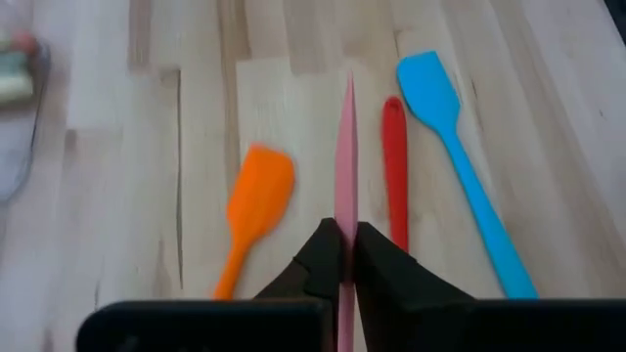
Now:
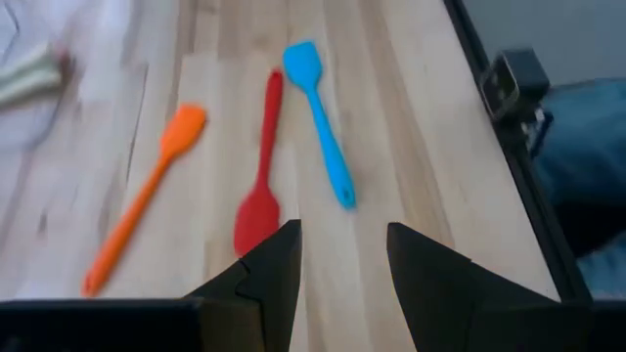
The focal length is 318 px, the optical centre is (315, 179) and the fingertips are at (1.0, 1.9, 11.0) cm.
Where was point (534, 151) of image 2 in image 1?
out of view
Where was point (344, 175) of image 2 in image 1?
[525, 282]
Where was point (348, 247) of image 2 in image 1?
out of view
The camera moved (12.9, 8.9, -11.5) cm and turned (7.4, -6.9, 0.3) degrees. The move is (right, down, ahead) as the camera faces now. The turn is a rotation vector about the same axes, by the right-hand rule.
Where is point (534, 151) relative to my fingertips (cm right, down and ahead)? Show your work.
Match in image 1: out of view, so can't triangulate
Estimated depth ≈ 27.4 cm
Right of the camera ≈ 19.1 cm
Down from the camera ≈ -2.5 cm
From the fingertips = (right, down, depth) - fingertips = (19.1, -2.5, 27.4) - (1.0, 1.9, 11.0) = (18.1, -4.4, 16.4) cm
Between the fingers? no
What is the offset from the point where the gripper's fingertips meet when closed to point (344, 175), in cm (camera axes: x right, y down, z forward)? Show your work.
Match in image 1: (525, 282)
Lens distortion: small
Corrected for the turn = (525, 282) rotated by (-7.4, 6.9, -0.3) degrees = (600, 341)
Parallax in x = 600 - 344 = 256 px
Pixels from centre = 600 - 315 = 285 px
Depth = (focal length · move right - pixels from centre · move ahead) / parallax = (318 · 12.9 - 285 · (-11.5)) / 256 = (4102.2 - (-3277.5)) / 256 = 7379.7 / 256 = 28.8 cm
Right of the camera = (x - centre x) · depth / focal length = (344 - 315) · 28.8 / 318 = 2.6 cm
Down from the camera = (y - centre y) · depth / focal length = (175 - 179) · 28.8 / 318 = -0.4 cm
From the fingertips = (right, down, depth) - fingertips = (2.6, -0.4, 28.8) - (1.0, 1.9, 11.0) = (1.6, -2.3, 17.8) cm
Between the fingers? no
